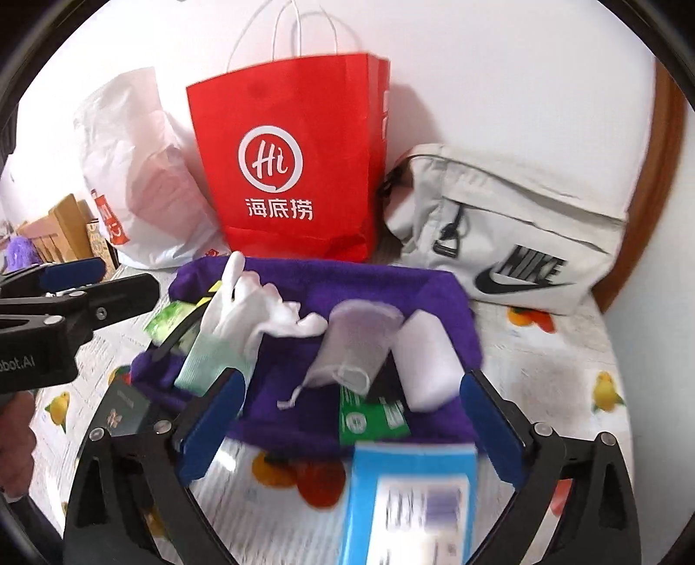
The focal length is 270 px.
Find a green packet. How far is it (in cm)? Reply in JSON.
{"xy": [372, 420], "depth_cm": 19.8}
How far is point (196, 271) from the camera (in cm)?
31.8
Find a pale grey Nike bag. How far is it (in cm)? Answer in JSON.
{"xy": [513, 244], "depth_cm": 25.9}
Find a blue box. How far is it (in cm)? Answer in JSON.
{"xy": [408, 504], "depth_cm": 12.9}
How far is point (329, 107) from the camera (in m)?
0.22
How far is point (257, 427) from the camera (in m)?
0.19
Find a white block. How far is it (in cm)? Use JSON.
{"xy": [428, 361], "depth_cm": 20.7}
